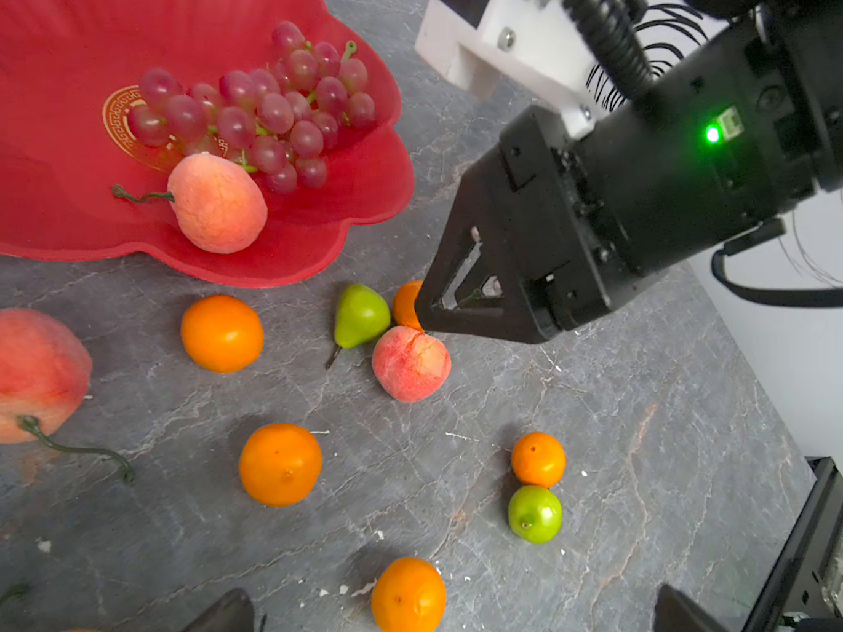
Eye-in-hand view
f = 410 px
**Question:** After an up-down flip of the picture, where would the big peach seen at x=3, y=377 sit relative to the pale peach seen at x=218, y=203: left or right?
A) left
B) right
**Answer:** A

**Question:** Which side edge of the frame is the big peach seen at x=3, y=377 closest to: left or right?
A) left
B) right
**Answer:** A

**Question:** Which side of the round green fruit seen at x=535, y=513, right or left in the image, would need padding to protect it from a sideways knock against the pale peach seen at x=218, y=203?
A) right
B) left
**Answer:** B

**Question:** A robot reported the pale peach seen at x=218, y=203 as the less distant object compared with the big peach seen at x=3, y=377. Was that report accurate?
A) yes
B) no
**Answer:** B

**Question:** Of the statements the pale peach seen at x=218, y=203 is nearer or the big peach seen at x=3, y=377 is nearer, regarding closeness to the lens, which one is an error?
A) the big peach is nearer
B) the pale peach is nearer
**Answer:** B

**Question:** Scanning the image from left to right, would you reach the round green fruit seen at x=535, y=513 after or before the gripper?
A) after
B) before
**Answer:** A

